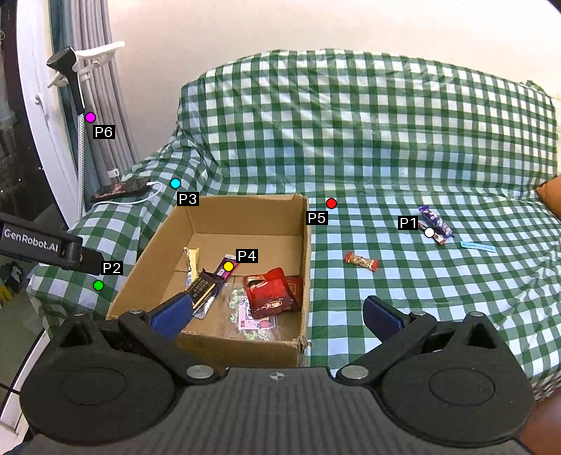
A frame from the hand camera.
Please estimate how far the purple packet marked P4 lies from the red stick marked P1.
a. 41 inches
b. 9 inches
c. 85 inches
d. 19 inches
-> d. 19 inches
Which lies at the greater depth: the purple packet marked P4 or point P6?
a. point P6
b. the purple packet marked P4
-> a. point P6
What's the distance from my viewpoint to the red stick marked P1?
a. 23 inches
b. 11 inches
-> a. 23 inches
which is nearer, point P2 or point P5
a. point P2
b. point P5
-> a. point P2
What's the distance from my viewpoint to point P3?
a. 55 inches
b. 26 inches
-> b. 26 inches
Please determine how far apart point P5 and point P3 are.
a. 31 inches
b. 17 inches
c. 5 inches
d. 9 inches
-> b. 17 inches
